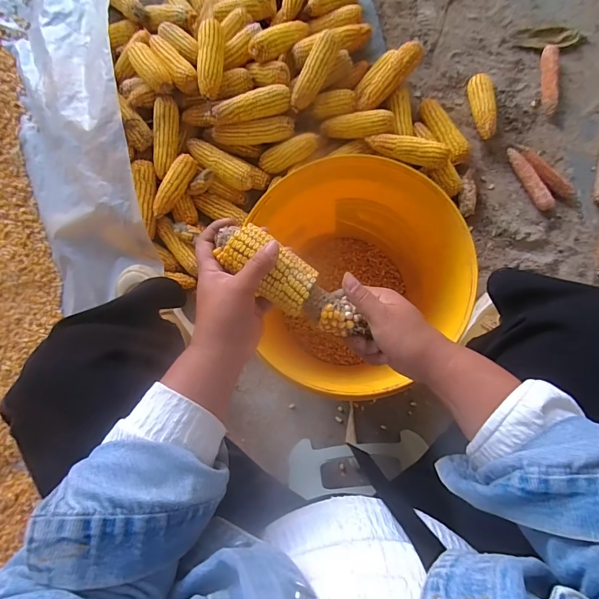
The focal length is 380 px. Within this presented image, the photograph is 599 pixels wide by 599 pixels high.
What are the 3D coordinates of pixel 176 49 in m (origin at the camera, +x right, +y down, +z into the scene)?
(-0.262, -0.533, 0.805)

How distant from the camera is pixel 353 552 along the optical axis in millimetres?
278

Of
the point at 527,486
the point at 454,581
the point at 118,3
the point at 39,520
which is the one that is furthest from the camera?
the point at 118,3

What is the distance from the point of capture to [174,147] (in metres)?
0.81

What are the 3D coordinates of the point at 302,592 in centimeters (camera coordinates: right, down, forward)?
(0.1, 15.4, 19.9)

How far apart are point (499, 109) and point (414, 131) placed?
20.2 centimetres

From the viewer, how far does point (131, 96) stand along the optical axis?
798 mm

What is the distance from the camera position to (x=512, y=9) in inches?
34.07

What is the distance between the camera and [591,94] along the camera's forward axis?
0.81 m

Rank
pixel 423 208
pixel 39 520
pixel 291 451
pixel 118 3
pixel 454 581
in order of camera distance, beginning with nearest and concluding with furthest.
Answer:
pixel 454 581
pixel 39 520
pixel 423 208
pixel 291 451
pixel 118 3

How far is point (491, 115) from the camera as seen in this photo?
79.1 centimetres

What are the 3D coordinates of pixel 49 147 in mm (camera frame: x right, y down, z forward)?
(-580, -353, 877)

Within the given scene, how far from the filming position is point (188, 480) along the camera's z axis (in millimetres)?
285

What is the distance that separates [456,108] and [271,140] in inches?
16.48

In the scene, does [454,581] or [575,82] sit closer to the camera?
[454,581]

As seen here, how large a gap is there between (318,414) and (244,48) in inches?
31.09

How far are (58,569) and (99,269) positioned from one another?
702mm

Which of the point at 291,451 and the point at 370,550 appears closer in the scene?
the point at 370,550

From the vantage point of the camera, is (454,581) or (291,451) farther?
(291,451)

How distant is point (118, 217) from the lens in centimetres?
79.2

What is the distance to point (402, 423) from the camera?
0.75 meters

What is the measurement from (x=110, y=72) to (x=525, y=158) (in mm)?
889

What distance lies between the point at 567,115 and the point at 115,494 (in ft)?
3.41
